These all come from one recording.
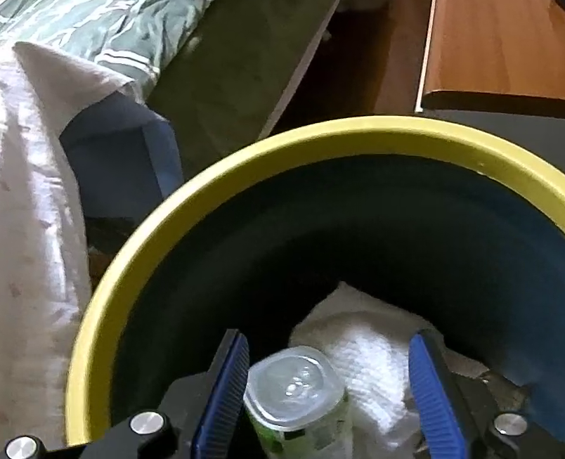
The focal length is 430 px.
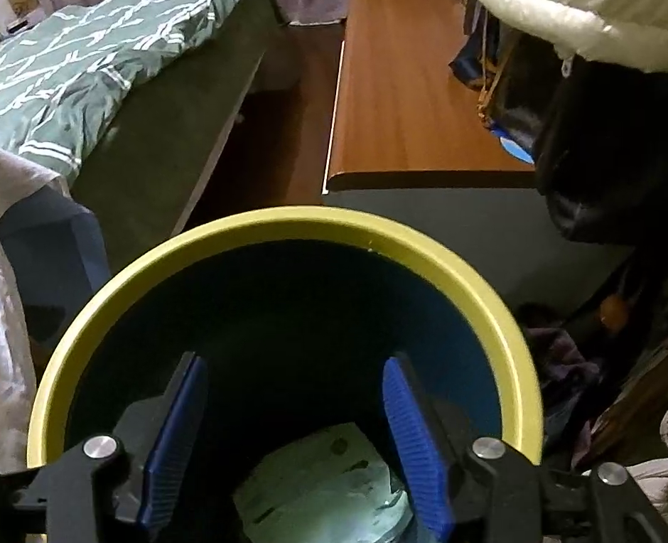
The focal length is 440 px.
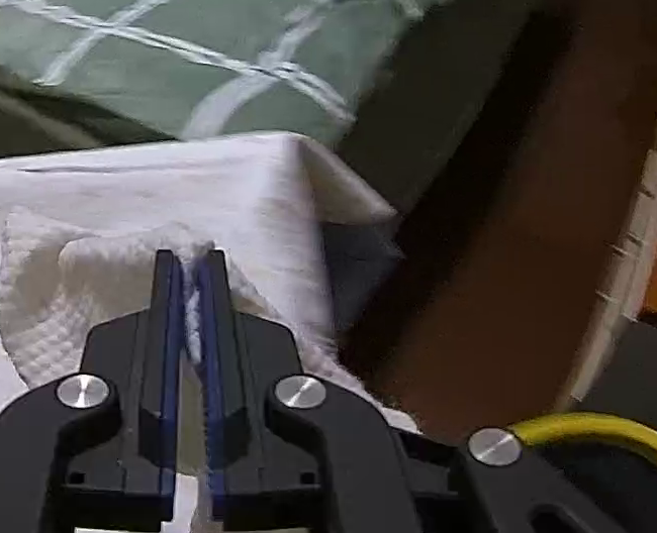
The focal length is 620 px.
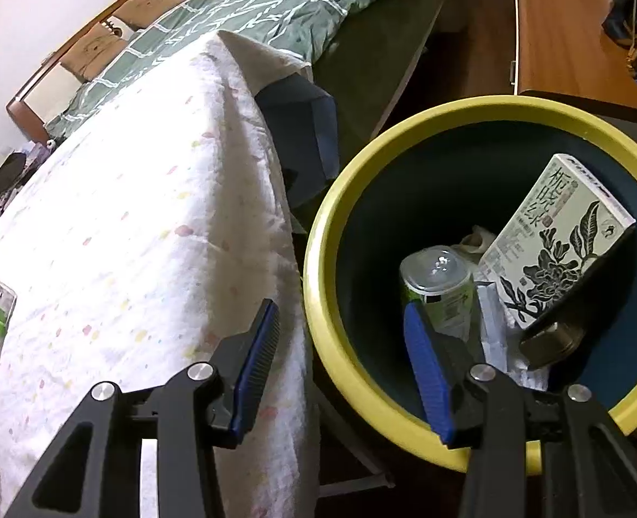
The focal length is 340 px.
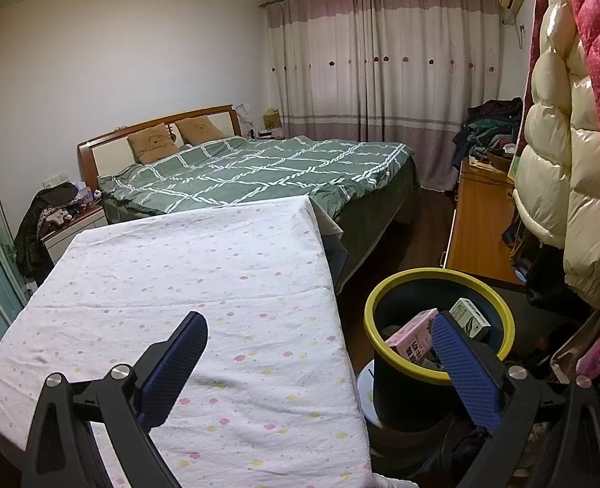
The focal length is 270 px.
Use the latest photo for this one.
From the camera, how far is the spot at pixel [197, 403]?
218 millimetres
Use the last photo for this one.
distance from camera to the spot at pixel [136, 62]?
1883 millimetres
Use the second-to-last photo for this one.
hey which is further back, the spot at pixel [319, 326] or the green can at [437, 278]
The green can at [437, 278]
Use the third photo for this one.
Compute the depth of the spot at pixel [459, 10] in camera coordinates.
1074 millimetres
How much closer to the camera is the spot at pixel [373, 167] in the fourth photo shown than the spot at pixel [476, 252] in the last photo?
467 millimetres
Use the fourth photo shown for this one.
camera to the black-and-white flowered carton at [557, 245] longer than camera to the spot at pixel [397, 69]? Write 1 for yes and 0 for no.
0
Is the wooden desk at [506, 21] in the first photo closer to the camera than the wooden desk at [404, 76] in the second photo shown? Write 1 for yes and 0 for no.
1
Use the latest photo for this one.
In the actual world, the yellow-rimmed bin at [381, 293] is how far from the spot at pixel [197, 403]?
312 millimetres
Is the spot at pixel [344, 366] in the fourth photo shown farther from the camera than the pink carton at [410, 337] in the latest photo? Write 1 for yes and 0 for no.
0
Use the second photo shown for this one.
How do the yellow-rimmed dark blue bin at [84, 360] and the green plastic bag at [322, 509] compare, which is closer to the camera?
The yellow-rimmed dark blue bin
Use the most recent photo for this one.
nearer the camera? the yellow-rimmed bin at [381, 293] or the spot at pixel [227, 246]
The yellow-rimmed bin at [381, 293]
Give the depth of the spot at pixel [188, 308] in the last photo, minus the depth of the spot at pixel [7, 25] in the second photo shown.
-1854 millimetres
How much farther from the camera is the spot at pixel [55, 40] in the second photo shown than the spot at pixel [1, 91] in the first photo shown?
1015 millimetres
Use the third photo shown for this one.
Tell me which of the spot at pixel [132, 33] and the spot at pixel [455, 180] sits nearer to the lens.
The spot at pixel [132, 33]
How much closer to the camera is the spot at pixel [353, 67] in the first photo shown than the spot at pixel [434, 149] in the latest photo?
975 millimetres
